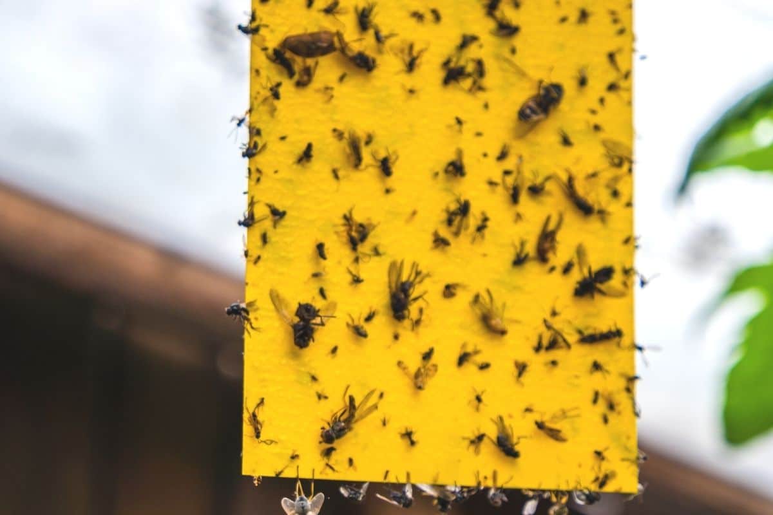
(1) Looking at this photo, what's the depth of the dead fly @ column 302, row 317 in meters? No need to be exact.
Solution: 0.23 meters.
(2) is point column 551, row 280 further away than 0.17 meters from cam
Solution: Yes.
(3) camera to point column 594, row 195 distance pls
Use meters. No need to be exact.
Solution: 0.24 meters.
(4) Would you say point column 513, row 144 lies more than 0.31 meters from where the camera is?
Solution: No.
